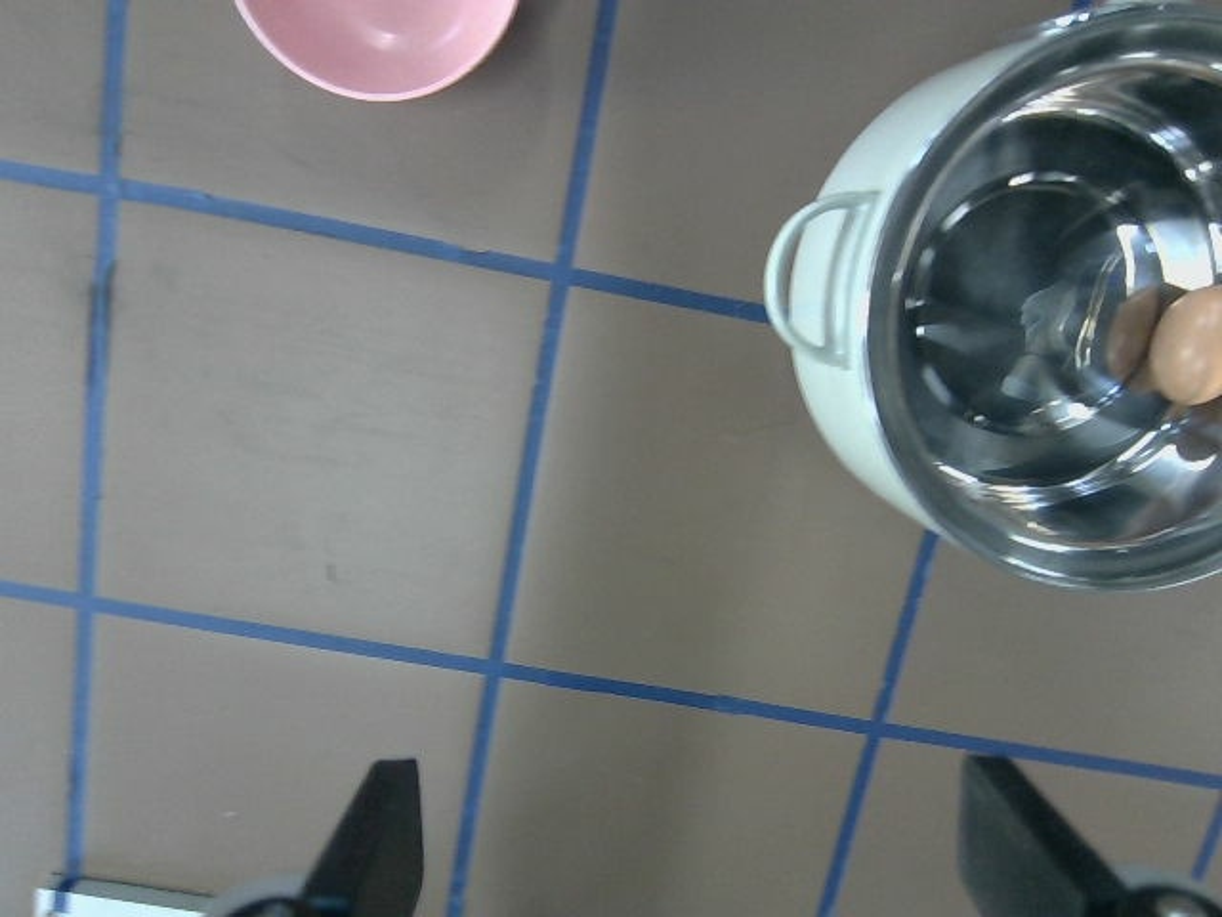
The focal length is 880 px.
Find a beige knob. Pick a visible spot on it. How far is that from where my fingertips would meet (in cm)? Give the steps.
Where the fingertips would meet: pixel (684, 778), depth ≈ 16.0 cm
Beige knob: pixel (1186, 344), depth ≈ 41.0 cm
Ahead = object depth − fingertip depth = 41.0 − 16.0 = 25.0 cm
Right of the fingertips ≈ 25.3 cm
Down from the fingertips ≈ -11.1 cm
Distance = √(ahead² + right² + down²) = √(25.0² + 25.3² + (-11.1)²) = 37.3 cm
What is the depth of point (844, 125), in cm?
45.8
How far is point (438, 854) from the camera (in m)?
0.55
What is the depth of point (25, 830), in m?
0.53
